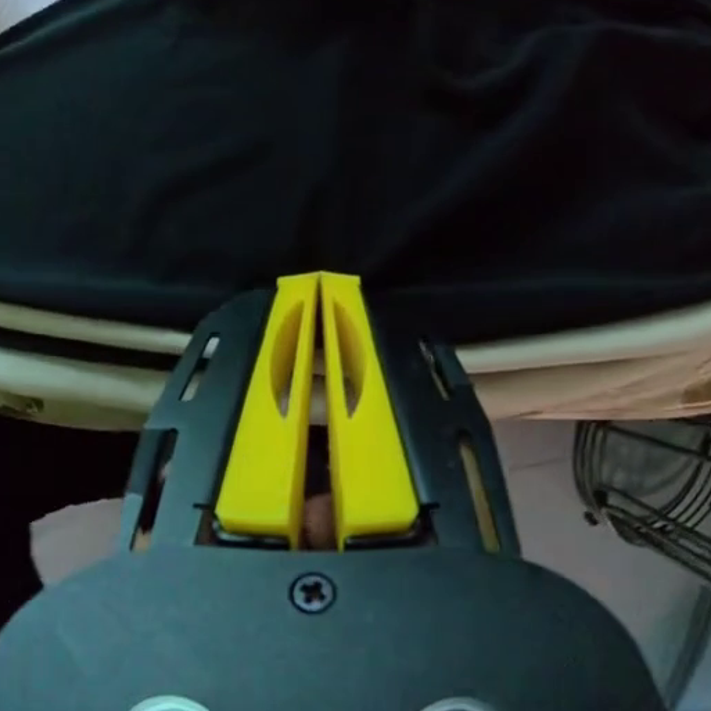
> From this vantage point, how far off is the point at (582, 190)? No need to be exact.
0.18m.
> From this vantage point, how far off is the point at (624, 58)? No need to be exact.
0.17m.
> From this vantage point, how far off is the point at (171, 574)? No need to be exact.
0.05m.
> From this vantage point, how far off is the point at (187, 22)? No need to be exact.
0.21m.
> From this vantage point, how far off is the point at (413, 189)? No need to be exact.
0.20m.
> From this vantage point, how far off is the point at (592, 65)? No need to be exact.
0.17m.
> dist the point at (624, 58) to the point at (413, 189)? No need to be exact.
0.18m.
